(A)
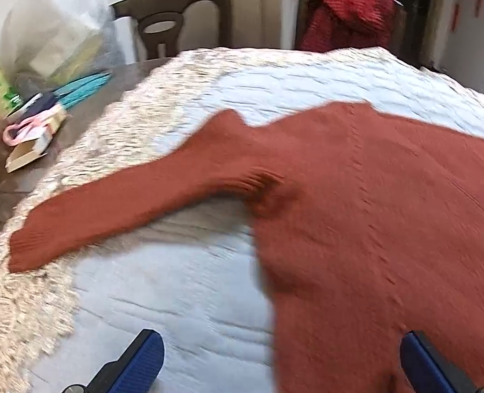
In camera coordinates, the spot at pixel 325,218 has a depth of 17.1 centimetres.
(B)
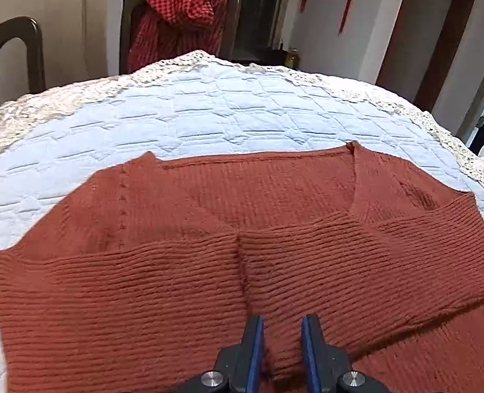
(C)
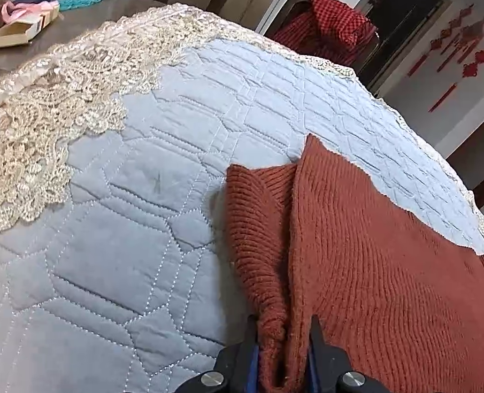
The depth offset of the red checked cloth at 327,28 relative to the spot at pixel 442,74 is -132.0 centimetres.
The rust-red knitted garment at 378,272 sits 16.0 centimetres from the camera.
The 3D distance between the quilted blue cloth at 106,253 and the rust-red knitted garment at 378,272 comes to 15.3 centimetres.
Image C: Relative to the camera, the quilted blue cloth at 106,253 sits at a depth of 12.1 centimetres.
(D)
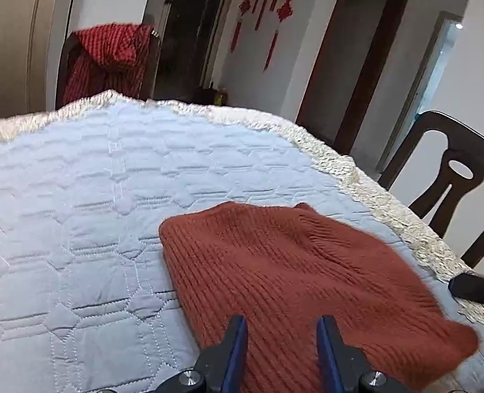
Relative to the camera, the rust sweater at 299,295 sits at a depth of 15.5 centimetres.
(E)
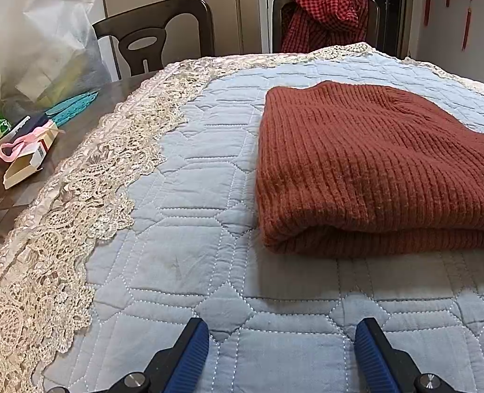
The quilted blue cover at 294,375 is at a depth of 9.7 centimetres.
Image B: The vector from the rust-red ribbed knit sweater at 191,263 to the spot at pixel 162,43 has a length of 88.8 centimetres.
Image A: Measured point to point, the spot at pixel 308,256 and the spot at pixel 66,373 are 15.2 centimetres apart.
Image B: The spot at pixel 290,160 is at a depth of 24.4 centimetres.
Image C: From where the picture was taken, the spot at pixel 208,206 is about 16.6 centimetres away.
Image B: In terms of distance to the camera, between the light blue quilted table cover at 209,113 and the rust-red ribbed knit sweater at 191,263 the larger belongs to the light blue quilted table cover.
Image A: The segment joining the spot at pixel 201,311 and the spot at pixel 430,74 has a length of 58.1 centimetres.
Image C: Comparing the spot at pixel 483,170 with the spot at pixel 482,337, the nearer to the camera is the spot at pixel 482,337.
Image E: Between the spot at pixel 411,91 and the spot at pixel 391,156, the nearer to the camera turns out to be the spot at pixel 391,156.
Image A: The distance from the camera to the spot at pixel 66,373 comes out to 11.5 centimetres.
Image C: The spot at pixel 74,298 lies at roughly 10.0 centimetres from the camera.
